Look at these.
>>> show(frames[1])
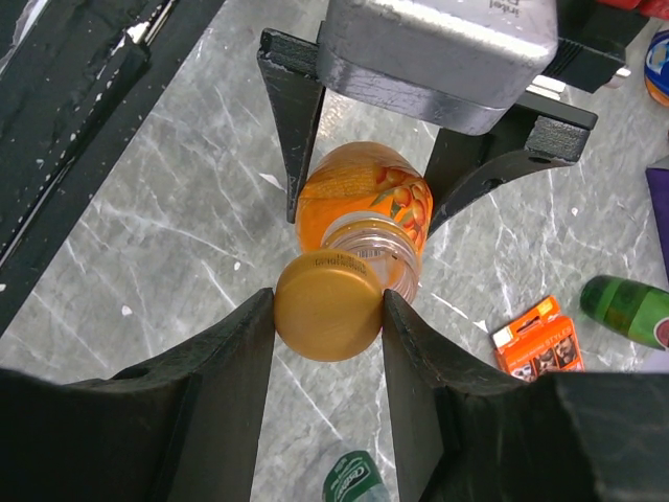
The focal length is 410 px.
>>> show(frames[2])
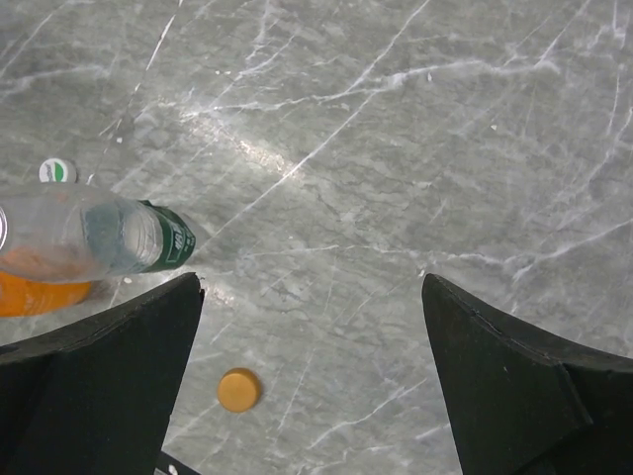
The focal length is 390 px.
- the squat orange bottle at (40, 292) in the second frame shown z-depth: 0.328 m.
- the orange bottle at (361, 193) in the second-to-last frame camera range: 0.178 m.
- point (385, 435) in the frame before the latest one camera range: 0.490 m.
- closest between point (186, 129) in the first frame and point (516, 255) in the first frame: Point (186, 129) in the first frame.
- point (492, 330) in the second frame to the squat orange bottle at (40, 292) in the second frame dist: 0.369 m.
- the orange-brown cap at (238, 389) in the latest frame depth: 0.369 m.
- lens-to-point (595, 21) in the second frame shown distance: 0.358 m.
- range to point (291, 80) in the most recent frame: 0.380 m.
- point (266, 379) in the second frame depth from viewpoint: 0.378 m.
